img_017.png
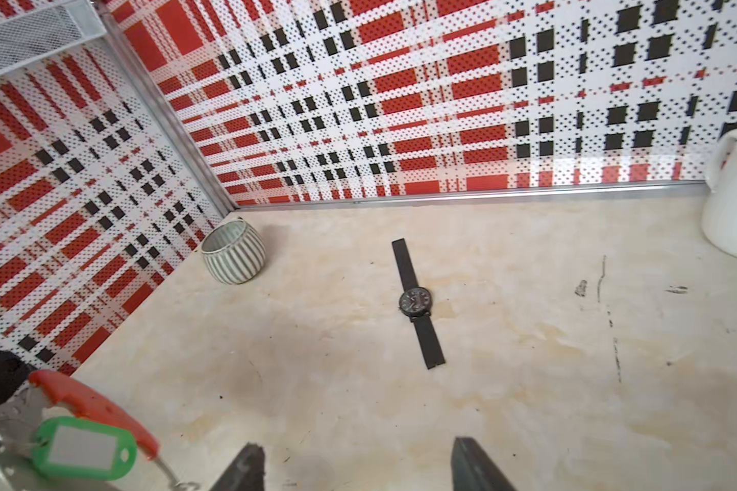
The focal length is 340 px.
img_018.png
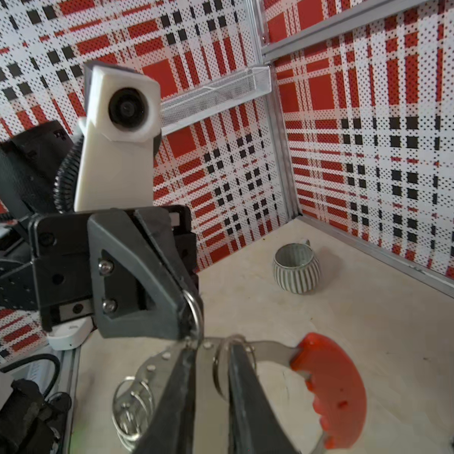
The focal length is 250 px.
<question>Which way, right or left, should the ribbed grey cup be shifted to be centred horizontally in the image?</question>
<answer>Left</answer>
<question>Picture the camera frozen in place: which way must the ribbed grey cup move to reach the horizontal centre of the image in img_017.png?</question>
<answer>Right</answer>
